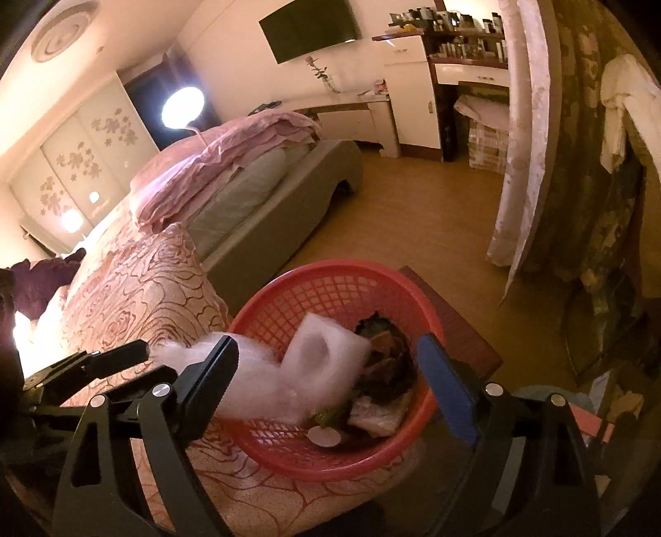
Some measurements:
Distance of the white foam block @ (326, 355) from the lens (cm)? It's roughly 23.7 cm from the lens.
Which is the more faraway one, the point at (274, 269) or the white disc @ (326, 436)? The point at (274, 269) is deeper.
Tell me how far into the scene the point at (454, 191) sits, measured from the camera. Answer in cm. Maybe 110.5 cm.
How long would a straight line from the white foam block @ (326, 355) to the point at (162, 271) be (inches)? Just about 9.3 in.
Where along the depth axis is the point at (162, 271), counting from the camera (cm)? 28.6 cm, roughly.
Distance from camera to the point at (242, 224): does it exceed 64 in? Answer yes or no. No.
